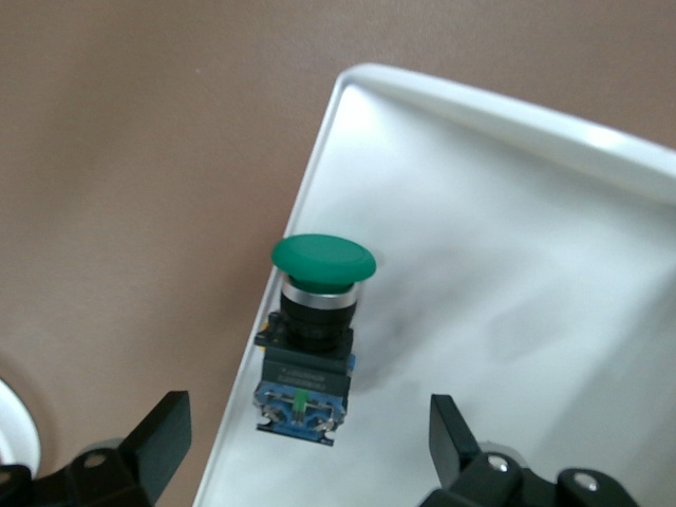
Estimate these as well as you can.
(1) Let me know the depth of the surface at (602,182).
Solution: Looking through the camera, the surface at (602,182) is about 0.16 m away.
(2) I want to know how far the surface at (475,373) is from the camera.
Solution: Along the camera's viewing axis, the surface at (475,373) is 0.20 m out.
(3) What's the range from the camera to the surface at (32,30)?
Solution: The distance from the camera to the surface at (32,30) comes out to 0.23 m.
(4) depth from camera for the surface at (382,484)
Solution: From the look of it, the surface at (382,484) is 0.22 m from the camera.
(5) Could you check which is nearer to the camera, the surface at (105,451) or the surface at (530,38)?
Solution: Out of the surface at (105,451) and the surface at (530,38), closest to the camera is the surface at (105,451).
(6) The surface at (196,331) is how far from the camera?
Solution: The camera is separated from the surface at (196,331) by 0.28 m.
(7) How far is the surface at (32,30) to the surface at (105,451)?
Solution: The actual distance between the surface at (32,30) and the surface at (105,451) is close to 0.24 m.
